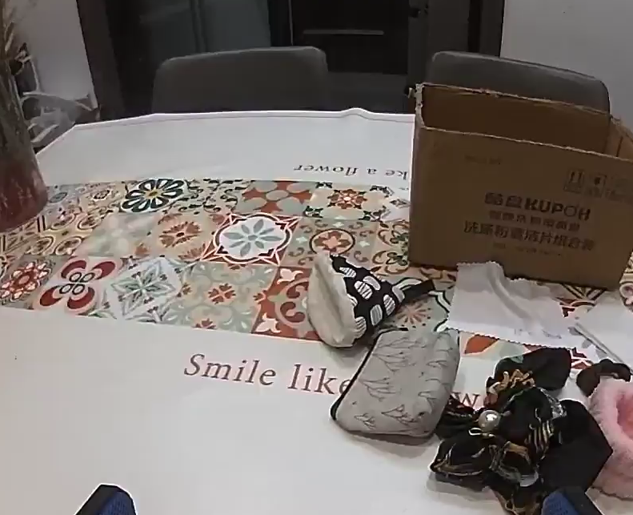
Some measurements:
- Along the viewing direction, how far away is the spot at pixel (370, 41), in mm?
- It's 3451 mm away.
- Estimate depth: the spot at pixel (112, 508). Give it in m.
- Looks like 0.089 m.
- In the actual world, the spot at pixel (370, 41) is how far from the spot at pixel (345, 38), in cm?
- Roughly 19.3 cm.
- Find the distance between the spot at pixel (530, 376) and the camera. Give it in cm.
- 35.2 cm, roughly.
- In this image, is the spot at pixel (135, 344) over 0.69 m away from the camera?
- no
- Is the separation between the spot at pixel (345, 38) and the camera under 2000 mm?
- no
